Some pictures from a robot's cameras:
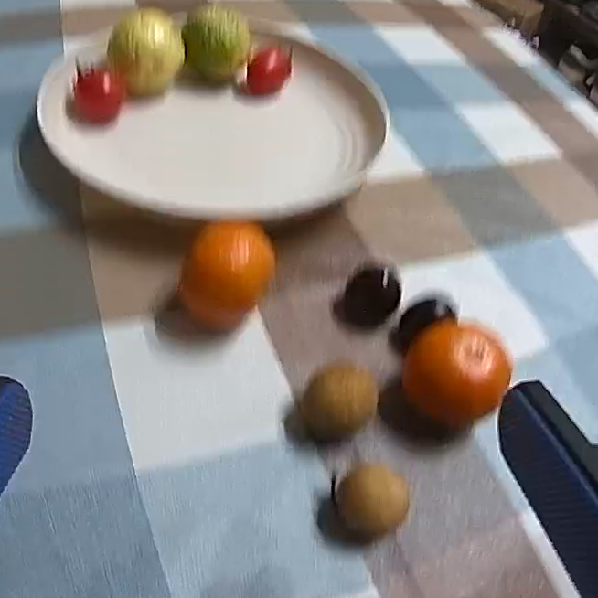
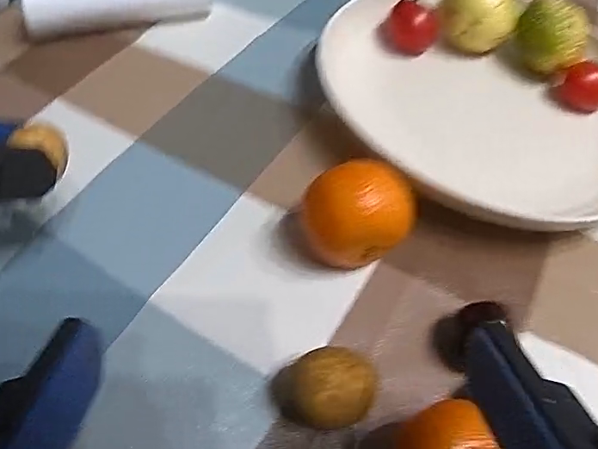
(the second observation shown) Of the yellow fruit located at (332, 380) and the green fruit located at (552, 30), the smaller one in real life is the yellow fruit.
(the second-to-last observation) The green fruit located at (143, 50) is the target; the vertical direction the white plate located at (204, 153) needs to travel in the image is up.
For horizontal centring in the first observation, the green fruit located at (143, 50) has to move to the right.
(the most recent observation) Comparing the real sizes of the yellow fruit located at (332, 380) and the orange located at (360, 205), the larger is the orange.
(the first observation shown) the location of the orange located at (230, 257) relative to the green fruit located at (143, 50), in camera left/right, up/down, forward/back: 0.06 metres to the right, 0.11 metres down and 0.10 metres back
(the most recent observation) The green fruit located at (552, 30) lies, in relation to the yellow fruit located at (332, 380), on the right side of it in the image.
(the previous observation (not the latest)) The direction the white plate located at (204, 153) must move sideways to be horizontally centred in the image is right.
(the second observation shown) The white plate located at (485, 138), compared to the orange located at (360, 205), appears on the right side in the image.
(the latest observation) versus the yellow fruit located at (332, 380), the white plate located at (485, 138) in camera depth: farther
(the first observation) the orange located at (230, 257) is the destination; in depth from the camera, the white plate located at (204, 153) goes closer
